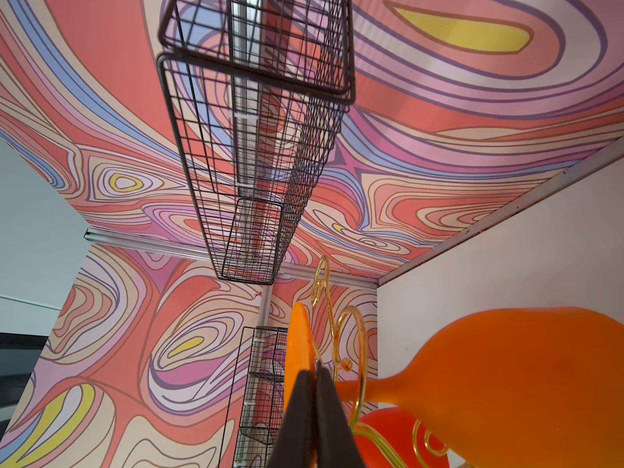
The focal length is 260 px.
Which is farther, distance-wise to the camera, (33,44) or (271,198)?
(271,198)

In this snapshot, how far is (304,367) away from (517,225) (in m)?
0.478

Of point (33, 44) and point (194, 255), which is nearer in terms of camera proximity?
point (33, 44)

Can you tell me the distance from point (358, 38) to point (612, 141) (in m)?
0.352

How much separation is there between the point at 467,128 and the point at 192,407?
0.874 m

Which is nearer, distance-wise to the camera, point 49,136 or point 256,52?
point 256,52

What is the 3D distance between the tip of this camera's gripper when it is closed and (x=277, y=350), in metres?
0.766

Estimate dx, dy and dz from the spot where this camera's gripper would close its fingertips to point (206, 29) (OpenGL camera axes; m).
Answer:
(-0.120, 0.267, -0.201)

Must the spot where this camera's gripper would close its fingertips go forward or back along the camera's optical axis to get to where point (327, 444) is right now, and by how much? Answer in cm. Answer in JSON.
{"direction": "back", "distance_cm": 3.3}

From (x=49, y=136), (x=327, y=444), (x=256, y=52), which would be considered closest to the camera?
(x=327, y=444)

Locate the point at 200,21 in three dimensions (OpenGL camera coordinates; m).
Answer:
(-0.124, 0.221, -0.291)

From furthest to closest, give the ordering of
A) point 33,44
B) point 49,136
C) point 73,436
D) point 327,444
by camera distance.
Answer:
point 73,436 > point 49,136 > point 33,44 > point 327,444

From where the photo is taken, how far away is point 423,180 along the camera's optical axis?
465 mm

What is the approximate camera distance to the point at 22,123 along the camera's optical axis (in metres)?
0.470

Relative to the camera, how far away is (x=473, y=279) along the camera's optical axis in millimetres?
499

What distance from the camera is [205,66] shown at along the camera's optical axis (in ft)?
0.365

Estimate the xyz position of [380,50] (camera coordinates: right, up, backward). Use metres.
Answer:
(0.076, 0.191, -0.291)

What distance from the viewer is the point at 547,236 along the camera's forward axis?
379mm

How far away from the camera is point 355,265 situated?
86.0cm

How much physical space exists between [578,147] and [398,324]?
0.524 m

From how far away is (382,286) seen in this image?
870 millimetres

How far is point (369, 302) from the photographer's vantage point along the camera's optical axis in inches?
37.06

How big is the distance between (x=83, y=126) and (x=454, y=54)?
0.583 meters

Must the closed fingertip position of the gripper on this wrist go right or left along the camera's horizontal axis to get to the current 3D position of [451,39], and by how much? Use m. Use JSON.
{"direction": "right", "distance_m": 0.145}

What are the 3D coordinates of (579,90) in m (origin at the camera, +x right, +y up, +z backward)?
(0.301, 0.151, -0.295)

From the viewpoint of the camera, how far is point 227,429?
0.719 meters

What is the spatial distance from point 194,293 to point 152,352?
18.4 centimetres
